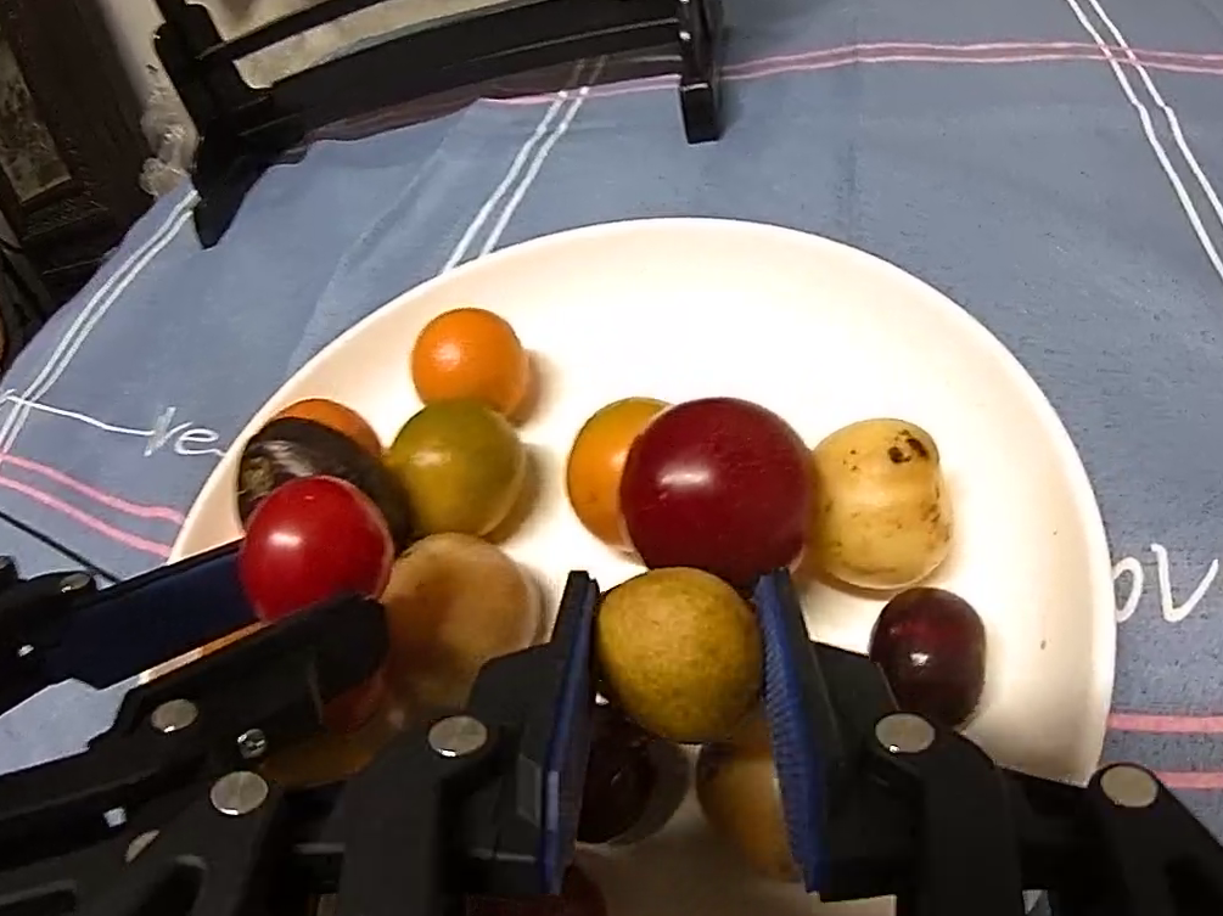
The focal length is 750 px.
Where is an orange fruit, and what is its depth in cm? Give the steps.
Position in the image: (466, 354)
Edge pixels: (412, 347), (531, 370)
Apparent size = √((531 - 412)² + (370 - 347)²) = 121 px
True size ≈ 3.8 cm
Depth = focal length · true size / apparent size = 750 · 3.8 / 121 = 23.6 cm
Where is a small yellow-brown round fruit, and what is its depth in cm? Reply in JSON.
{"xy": [677, 634], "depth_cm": 10.3}
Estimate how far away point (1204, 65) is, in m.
0.286
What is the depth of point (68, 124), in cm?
104.1
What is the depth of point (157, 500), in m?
0.247
